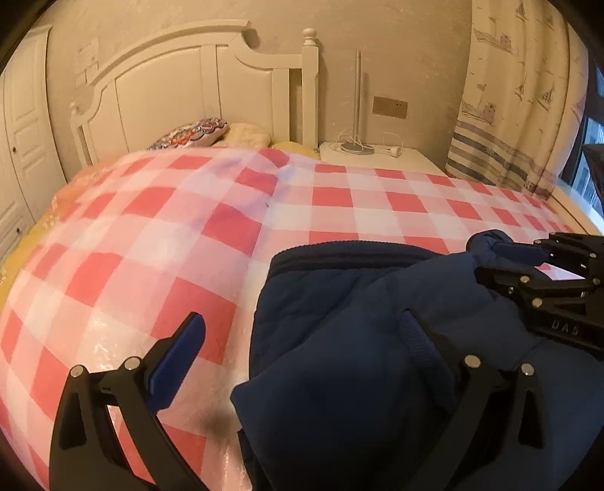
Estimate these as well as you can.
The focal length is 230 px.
If I'm looking through this camera, how far away is the white headboard seen at 188,87? [cm] Answer: 79.8 centimeters.
What depth would a depth sensor at the camera report for the spot at pixel 336,161? [cm] Answer: 84.0 centimeters.
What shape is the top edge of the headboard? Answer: It is curved, rising in an arch toward the middle.
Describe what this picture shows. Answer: Black gripper jaws are around a dark blue padded garment on a bed with a red and white checkered cover, in a bedroom with a white headboard and patterned curtains.
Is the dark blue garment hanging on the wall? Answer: No, it is on the bed, by the gripper.
